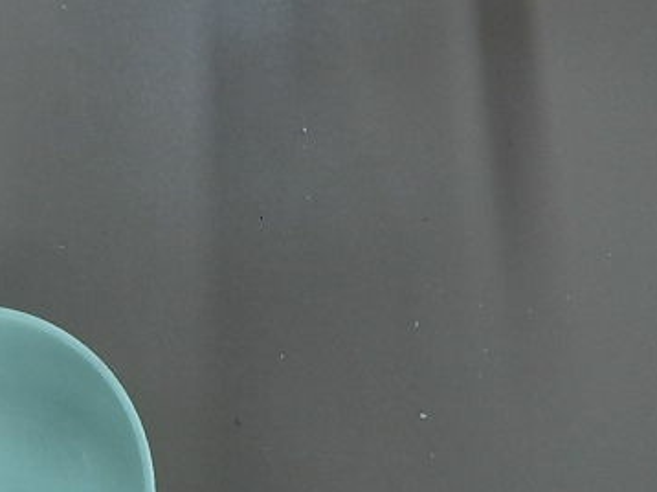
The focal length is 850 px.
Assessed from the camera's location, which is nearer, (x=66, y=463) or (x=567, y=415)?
(x=66, y=463)

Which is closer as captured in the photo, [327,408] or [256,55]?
[327,408]

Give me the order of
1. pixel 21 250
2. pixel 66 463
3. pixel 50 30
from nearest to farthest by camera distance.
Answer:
1. pixel 66 463
2. pixel 21 250
3. pixel 50 30

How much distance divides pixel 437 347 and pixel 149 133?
6.05 inches

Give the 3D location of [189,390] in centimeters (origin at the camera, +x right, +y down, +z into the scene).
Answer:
(-5.7, 5.9, 34.3)

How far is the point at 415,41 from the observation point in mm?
389

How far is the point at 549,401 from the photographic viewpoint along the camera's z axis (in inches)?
14.03

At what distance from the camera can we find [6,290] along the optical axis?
34.5 centimetres

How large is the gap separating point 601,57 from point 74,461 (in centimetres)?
28.7

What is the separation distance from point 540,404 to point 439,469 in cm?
4.9

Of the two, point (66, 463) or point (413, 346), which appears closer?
point (66, 463)

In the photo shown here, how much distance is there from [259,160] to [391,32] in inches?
3.37

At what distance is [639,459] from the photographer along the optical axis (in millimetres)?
354

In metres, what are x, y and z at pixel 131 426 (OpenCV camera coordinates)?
(-0.067, 0.062, 0.283)

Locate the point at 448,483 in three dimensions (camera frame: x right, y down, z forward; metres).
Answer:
(0.047, 0.094, 0.345)

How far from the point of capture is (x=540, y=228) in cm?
37.4

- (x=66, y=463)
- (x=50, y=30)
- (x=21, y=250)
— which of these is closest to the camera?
(x=66, y=463)

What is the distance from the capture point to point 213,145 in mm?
369

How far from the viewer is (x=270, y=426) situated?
343mm

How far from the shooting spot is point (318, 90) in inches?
14.93

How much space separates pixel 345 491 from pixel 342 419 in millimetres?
28

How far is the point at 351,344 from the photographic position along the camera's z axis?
0.354 meters

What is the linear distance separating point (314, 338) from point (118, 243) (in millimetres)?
92
